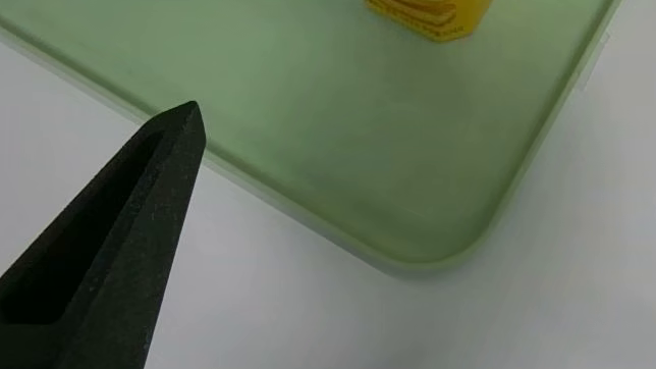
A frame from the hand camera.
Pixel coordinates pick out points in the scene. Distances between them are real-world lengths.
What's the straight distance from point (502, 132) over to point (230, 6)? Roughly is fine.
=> 0.14 m
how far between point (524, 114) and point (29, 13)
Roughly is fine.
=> 0.25 m
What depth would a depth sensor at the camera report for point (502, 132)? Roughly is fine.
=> 0.28 m
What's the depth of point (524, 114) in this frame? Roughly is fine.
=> 0.28 m
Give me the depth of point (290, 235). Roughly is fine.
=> 0.29 m
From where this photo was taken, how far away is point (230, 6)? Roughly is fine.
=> 0.32 m
